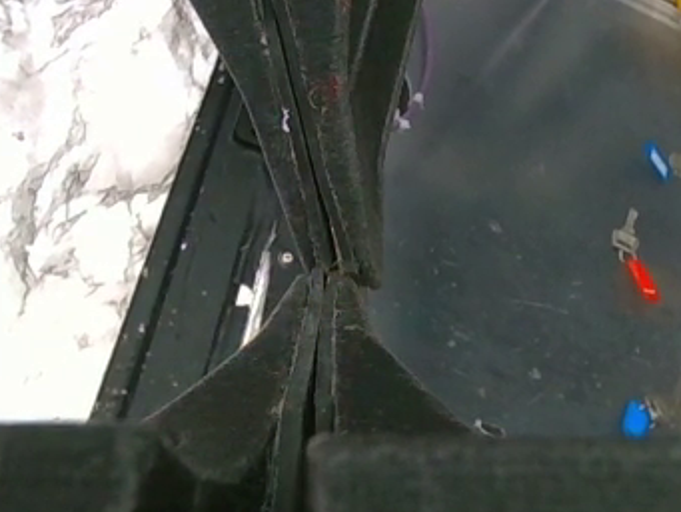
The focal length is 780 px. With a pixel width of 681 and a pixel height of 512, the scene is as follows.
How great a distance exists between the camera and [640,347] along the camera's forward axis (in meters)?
0.681

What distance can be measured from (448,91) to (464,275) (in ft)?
0.592

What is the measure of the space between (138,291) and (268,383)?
1.488ft

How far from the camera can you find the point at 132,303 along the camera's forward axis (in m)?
0.526

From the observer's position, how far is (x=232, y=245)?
0.570 meters

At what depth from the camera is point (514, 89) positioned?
0.741m

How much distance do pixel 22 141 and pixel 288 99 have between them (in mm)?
453

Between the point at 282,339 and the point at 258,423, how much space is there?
3.0cm

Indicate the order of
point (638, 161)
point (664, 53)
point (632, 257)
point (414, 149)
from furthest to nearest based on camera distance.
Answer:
point (664, 53) → point (638, 161) → point (632, 257) → point (414, 149)

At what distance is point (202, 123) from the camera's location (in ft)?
1.954

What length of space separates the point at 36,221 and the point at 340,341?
45.8 centimetres

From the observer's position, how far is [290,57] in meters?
0.136

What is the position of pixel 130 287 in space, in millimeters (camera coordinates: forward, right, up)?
(530, -140, -20)

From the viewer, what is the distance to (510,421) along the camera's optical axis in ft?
1.978

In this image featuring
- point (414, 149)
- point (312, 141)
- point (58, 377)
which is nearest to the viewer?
point (312, 141)

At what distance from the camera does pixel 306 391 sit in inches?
3.72

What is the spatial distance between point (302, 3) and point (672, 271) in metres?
0.683

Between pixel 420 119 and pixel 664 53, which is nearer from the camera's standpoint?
pixel 420 119

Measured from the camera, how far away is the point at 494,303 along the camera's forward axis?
0.638 metres

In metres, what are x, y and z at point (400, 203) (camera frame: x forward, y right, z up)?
(0.639, 0.049, 0.044)

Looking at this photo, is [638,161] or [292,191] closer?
[292,191]

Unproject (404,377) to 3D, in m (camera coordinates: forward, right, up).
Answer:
(0.098, 0.008, -0.015)

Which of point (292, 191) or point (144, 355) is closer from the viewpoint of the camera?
point (292, 191)
